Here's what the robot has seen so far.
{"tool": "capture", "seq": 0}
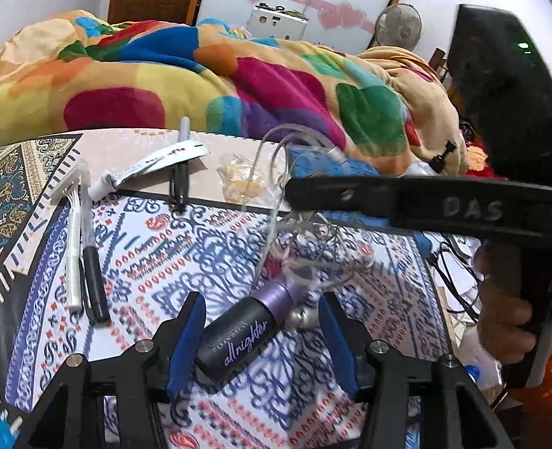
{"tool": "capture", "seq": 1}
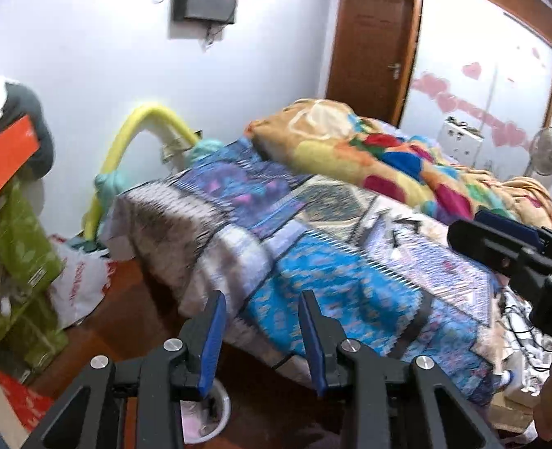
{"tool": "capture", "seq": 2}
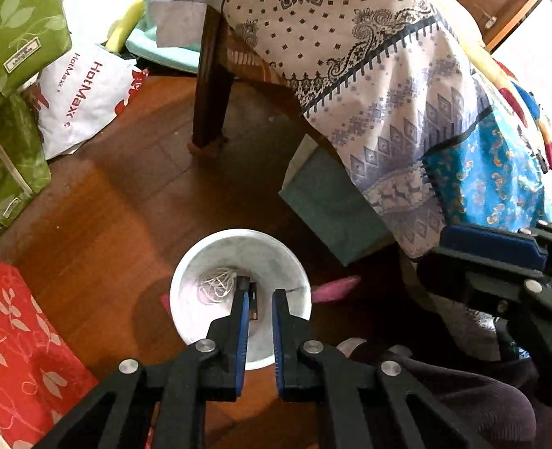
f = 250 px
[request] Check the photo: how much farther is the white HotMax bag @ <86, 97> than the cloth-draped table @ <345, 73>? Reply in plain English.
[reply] The depth of the white HotMax bag @ <86, 97> exceeds that of the cloth-draped table @ <345, 73> by 207 mm.
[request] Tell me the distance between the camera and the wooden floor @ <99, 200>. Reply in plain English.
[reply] The distance from the camera to the wooden floor @ <99, 200> is 464 mm.
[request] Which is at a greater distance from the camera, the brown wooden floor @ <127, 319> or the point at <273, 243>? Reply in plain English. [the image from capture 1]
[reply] Given the brown wooden floor @ <127, 319> and the point at <273, 243>, the farther one from the lens is the brown wooden floor @ <127, 319>.
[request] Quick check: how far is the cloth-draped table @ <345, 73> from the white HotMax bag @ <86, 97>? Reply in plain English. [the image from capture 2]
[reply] A straight line from the cloth-draped table @ <345, 73> to the white HotMax bag @ <86, 97> would be 574 mm long.
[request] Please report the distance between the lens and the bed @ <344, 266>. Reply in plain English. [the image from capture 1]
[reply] From where the picture was taken, the bed @ <344, 266> is about 421 mm away.
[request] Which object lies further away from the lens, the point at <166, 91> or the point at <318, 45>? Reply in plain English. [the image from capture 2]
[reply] From the camera's viewpoint, the farther of the point at <166, 91> and the point at <318, 45> is the point at <166, 91>.
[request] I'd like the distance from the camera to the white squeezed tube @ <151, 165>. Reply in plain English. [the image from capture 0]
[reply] The distance between the camera and the white squeezed tube @ <151, 165> comes out to 174 mm.
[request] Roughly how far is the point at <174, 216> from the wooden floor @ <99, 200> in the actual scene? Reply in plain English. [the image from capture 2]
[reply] distance from the point at <174, 216> to the wooden floor @ <99, 200> is roughly 188 mm
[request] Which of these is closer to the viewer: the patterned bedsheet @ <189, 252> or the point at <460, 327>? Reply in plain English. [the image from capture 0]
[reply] For the patterned bedsheet @ <189, 252> versus the point at <460, 327>, closer to the camera is the patterned bedsheet @ <189, 252>.
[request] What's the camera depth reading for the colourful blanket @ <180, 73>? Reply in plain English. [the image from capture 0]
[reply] Seen from the camera, the colourful blanket @ <180, 73> lies at a depth of 273 mm.
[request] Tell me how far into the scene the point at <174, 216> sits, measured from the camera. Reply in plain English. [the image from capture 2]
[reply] Looking through the camera, the point at <174, 216> is about 513 mm away.
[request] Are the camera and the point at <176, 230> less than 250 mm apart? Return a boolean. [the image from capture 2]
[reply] False
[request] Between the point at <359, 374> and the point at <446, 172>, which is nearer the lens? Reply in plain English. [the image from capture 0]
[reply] Of the point at <446, 172> and the point at <359, 374>, the lower depth value goes to the point at <359, 374>.
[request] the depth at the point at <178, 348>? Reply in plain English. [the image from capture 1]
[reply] The point at <178, 348> appears at a camera distance of 73 mm.
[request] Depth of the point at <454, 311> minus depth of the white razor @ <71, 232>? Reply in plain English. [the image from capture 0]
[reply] Depth-wise, the point at <454, 311> exceeds the white razor @ <71, 232> by 169 mm.
